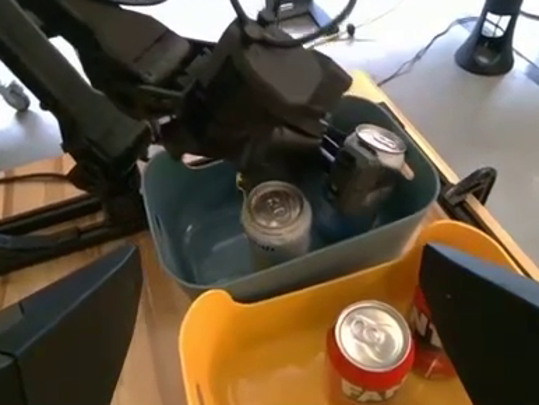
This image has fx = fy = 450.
A gripper closing on the blue-and-silver soda can at 362,179 needs an opening of about 5.2 cm.
From the red can at 433,366 to the blue-and-silver soda can at 362,179 it is 18.3 cm.
